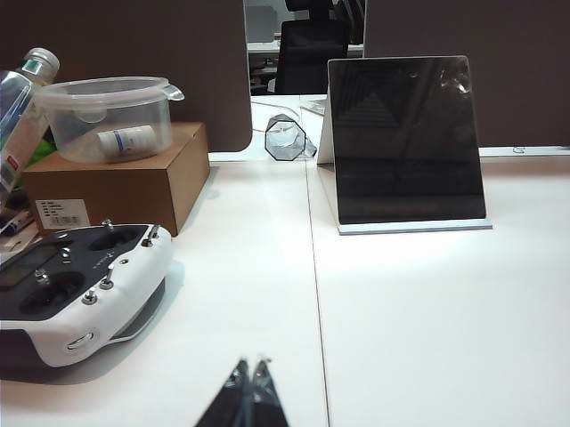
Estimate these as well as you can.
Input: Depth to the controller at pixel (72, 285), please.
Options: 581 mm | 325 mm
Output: 325 mm
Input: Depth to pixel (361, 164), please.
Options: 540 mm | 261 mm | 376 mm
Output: 540 mm
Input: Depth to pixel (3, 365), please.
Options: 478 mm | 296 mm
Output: 296 mm
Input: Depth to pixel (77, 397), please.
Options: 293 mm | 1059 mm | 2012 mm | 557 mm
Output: 293 mm
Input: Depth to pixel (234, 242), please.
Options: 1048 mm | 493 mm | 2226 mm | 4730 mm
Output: 493 mm
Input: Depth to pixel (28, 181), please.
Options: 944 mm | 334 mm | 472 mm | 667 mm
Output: 472 mm
